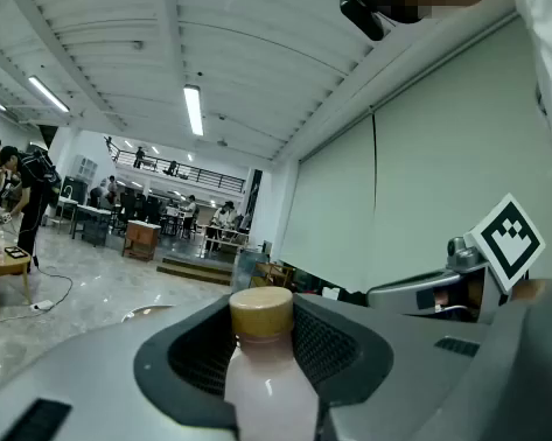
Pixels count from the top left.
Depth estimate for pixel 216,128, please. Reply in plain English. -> The camera is separated from pixel 216,128 by 2.96 metres.
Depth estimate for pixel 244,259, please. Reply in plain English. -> The camera is separated from pixel 244,259 by 2.77 metres.
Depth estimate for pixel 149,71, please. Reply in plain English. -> The camera is separated from pixel 149,71 by 1.51 metres.
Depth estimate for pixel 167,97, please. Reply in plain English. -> The camera is separated from pixel 167,97 by 2.07 metres.
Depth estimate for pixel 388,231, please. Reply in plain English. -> The camera is separated from pixel 388,231 by 1.27 metres.
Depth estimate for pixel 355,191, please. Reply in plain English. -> The camera is separated from pixel 355,191 by 1.69 metres.
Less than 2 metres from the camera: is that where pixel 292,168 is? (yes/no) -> no
